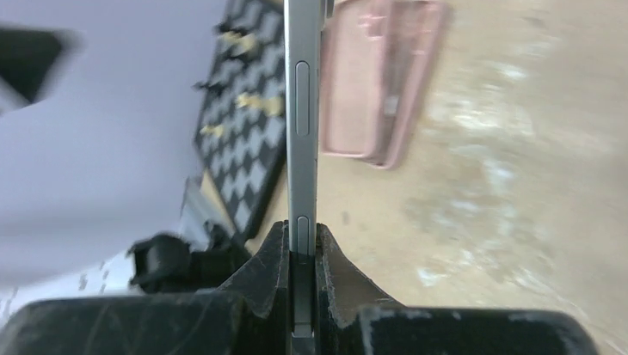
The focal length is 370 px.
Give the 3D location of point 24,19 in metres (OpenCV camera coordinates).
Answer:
(-0.451, -0.246, 0.572)

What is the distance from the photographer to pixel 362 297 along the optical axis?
77 mm

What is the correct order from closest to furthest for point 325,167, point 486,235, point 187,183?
1. point 486,235
2. point 325,167
3. point 187,183

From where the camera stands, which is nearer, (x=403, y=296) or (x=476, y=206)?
(x=476, y=206)

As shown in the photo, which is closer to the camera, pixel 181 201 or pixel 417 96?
pixel 417 96

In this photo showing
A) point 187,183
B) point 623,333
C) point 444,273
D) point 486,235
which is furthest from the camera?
point 187,183

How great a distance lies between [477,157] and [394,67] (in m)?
0.117

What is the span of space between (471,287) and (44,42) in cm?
35.5

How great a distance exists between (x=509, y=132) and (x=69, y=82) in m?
0.680

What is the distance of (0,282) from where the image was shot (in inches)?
27.14

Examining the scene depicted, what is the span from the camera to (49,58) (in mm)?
264

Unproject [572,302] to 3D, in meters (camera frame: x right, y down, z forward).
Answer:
(0.156, 0.075, 0.224)

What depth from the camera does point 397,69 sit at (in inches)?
13.47

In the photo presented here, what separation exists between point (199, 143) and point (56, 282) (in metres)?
0.343

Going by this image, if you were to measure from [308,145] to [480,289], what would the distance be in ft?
0.768

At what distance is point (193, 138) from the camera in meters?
0.783

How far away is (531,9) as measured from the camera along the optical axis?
0.258 m

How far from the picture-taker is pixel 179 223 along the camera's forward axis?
83.5cm

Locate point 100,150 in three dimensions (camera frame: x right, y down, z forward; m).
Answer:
(-0.405, -0.050, 0.696)

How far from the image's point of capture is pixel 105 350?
0.031 metres

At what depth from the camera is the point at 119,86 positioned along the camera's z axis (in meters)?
0.673

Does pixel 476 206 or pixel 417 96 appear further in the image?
pixel 417 96

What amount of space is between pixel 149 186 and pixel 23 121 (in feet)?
0.787
